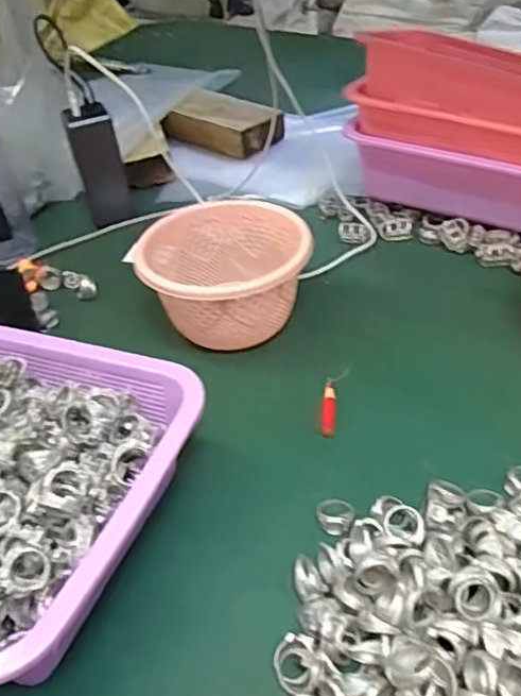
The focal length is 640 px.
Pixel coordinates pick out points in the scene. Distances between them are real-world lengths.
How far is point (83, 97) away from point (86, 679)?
579 mm

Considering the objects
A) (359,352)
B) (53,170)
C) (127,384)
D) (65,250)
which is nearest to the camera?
(127,384)

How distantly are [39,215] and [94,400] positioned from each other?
19.59 inches

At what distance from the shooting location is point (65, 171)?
847 millimetres

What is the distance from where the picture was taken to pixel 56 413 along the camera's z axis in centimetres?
43.5

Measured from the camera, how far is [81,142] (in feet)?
2.38

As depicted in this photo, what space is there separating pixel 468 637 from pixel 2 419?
1.028ft

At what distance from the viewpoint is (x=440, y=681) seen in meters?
0.33

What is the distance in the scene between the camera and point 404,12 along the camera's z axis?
1828 millimetres

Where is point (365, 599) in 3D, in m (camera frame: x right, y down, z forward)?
(0.062, 0.147, 0.375)

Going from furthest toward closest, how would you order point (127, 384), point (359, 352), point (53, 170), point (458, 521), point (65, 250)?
point (53, 170) > point (65, 250) > point (359, 352) > point (127, 384) > point (458, 521)

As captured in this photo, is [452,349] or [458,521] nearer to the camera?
[458,521]

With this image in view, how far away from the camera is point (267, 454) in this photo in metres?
0.49

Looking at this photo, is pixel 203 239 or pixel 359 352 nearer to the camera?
pixel 359 352

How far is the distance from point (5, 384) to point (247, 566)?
8.31 inches

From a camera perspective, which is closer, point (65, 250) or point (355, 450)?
point (355, 450)

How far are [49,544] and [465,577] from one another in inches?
9.23

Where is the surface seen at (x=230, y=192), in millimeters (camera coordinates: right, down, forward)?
(-36, -191, 791)

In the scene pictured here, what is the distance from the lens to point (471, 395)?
20.47 inches

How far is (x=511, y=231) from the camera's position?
0.66 metres

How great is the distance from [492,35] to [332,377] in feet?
5.35

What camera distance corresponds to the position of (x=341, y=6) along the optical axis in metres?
1.99

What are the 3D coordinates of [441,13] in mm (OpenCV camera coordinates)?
(495, -912, 1728)
